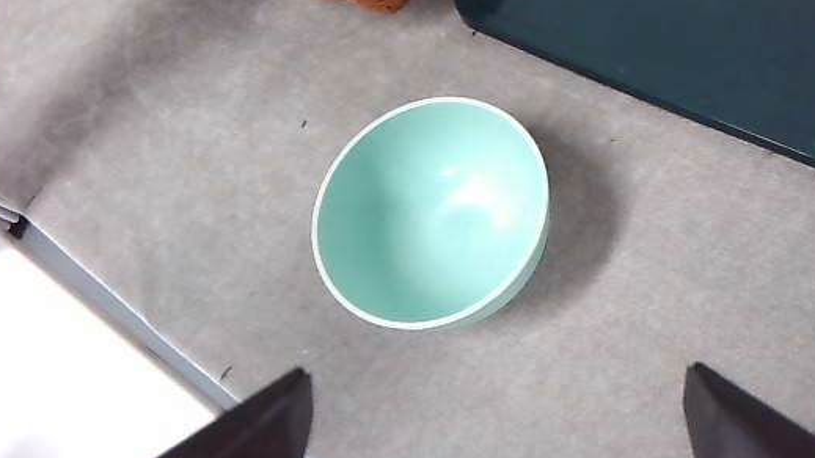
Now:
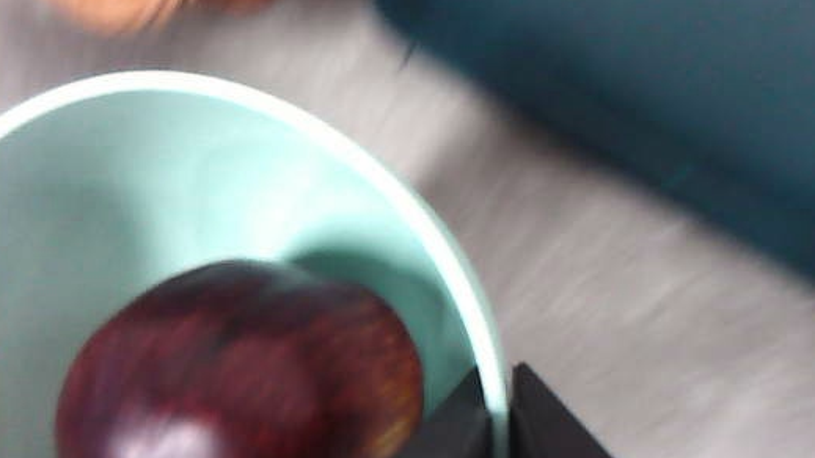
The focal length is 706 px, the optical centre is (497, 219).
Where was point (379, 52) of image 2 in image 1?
[458, 31]
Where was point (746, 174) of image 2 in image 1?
[654, 74]
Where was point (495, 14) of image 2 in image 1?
[524, 8]
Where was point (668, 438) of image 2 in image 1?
[612, 204]
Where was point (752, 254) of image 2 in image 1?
[657, 112]
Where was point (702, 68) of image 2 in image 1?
[632, 26]
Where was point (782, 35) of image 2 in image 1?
[673, 9]
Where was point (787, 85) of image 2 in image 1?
[675, 31]
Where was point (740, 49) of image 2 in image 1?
[652, 17]
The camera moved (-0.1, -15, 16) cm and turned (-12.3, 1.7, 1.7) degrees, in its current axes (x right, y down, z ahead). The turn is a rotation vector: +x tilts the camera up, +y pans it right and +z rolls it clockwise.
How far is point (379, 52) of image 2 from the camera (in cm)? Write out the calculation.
In image 1: (458, 31)
Lens distortion: small
Corrected for the turn = (458, 31) rotated by (12.3, -1.7, -1.7) degrees = (424, -143)
Parallax in y = -143 - 52 = -195 px
Pixels from centre = -143 - 219 = -362 px
Depth = (focal length * move down - pixels from centre * move ahead) / parallax = (706 * (-15) - (-362) * 16) / (-195) = (-10590 - (-5792)) / (-195) = -4798 / (-195) = 24.6 cm
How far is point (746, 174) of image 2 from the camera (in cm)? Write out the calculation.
In image 1: (654, 74)
Lens distortion: small
Corrected for the turn = (654, 74) rotated by (12.3, -1.7, -1.7) degrees = (636, -97)
Parallax in y = -97 - 174 = -271 px
Pixels from centre = -97 - 219 = -316 px
Depth = (focal length * move down - pixels from centre * move ahead) / parallax = (706 * (-15) - (-316) * 16) / (-271) = (-10590 - (-5056)) / (-271) = -5534 / (-271) = 20.4 cm
